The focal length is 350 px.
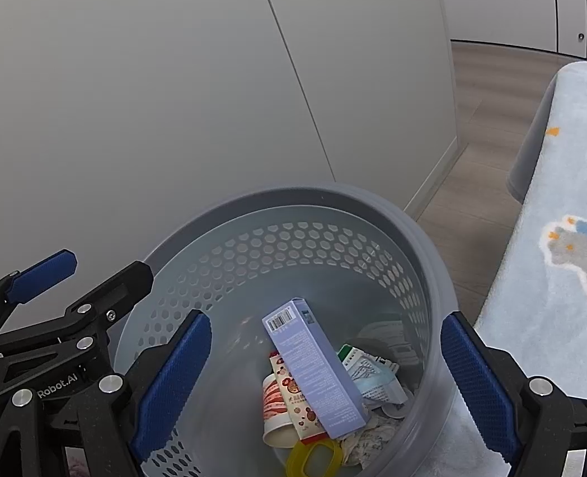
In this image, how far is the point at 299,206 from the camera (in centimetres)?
28.6

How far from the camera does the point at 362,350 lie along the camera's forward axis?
41.7 cm

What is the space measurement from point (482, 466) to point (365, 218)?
0.179 metres

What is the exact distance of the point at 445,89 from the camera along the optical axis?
0.754 m

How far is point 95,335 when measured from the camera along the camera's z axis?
115 mm

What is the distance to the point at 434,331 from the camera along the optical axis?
153mm

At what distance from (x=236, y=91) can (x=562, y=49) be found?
165.4 cm

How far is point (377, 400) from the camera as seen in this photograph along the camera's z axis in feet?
1.111

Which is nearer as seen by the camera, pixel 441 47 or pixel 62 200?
pixel 62 200

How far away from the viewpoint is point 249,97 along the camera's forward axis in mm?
398

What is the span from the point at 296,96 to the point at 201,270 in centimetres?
27.3

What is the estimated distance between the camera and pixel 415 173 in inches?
30.14

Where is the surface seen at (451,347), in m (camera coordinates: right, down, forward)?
(0.051, 0.036, 0.100)

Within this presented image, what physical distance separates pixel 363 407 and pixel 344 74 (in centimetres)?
46.8

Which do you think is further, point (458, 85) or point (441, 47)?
point (458, 85)

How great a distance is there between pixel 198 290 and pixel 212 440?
6.38 inches

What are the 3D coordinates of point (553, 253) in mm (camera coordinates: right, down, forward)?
(162, 11, 171)

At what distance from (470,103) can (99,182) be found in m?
1.213

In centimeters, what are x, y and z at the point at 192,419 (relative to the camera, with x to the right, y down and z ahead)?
(-10.5, 18.1, 30.1)

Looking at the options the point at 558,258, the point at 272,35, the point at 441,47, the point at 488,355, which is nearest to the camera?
the point at 488,355

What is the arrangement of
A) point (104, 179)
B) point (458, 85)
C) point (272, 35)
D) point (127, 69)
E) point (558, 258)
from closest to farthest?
1. point (558, 258)
2. point (127, 69)
3. point (104, 179)
4. point (272, 35)
5. point (458, 85)

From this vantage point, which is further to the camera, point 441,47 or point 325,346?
point 441,47

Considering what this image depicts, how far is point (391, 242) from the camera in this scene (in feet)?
0.741
